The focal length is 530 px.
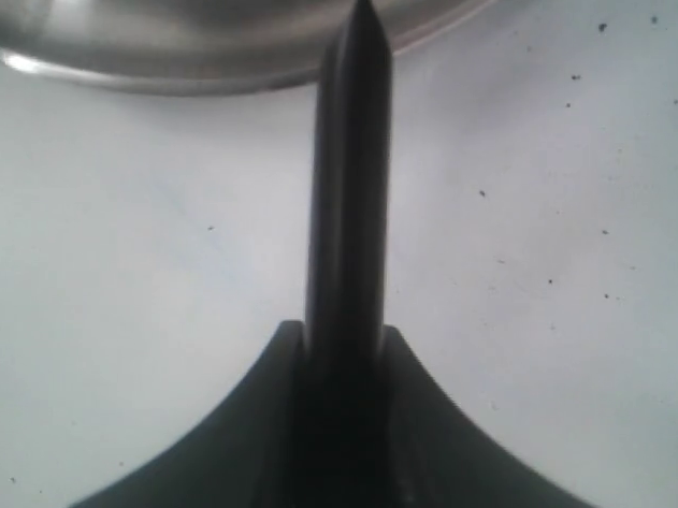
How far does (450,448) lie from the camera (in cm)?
7.0

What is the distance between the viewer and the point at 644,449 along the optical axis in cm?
19.3

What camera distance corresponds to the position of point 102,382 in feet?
0.588

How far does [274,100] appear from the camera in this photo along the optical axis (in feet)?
0.477

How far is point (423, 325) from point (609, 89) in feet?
0.288

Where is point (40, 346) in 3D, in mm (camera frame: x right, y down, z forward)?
(-96, 30, 174)

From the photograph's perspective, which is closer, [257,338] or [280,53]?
[280,53]

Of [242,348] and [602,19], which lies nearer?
[602,19]

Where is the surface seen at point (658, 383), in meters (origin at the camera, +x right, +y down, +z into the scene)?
(0.108, 0.044, 0.183)

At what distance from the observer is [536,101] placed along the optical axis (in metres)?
0.147

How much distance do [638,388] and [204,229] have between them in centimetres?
15.3

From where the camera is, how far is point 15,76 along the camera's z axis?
5.58 inches

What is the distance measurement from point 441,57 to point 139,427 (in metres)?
0.155

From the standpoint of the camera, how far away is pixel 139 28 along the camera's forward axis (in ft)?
0.430

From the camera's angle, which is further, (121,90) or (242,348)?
(242,348)

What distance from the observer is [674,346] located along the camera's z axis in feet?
0.583

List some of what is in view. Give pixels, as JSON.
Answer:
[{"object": "slim matte-black knife", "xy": [349, 178]}]

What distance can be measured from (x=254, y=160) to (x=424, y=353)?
0.084 m
